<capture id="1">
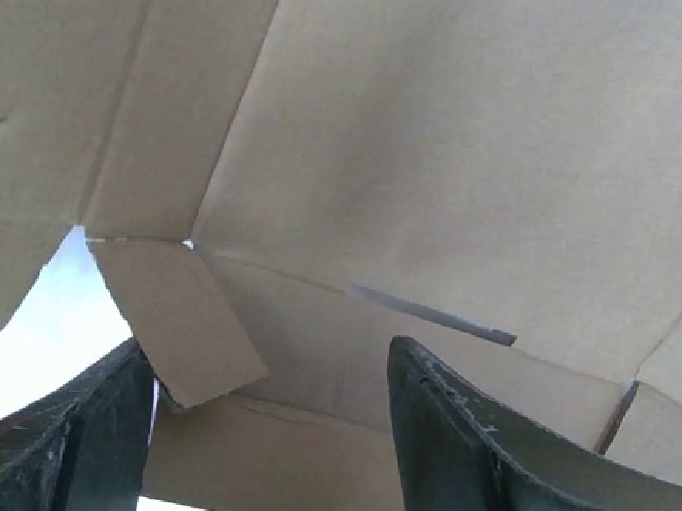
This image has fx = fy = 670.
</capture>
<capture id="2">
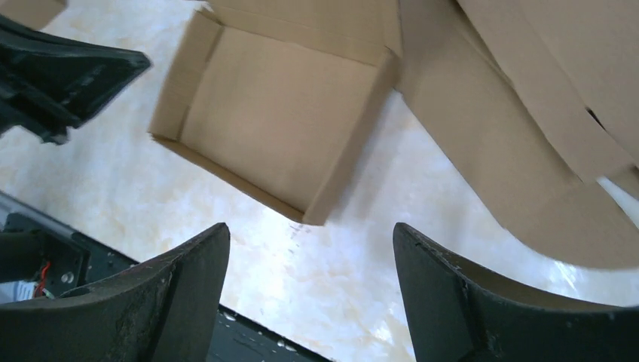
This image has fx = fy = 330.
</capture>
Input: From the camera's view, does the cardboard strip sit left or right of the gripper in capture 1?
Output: Left.
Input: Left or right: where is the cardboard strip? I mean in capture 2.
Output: Right.
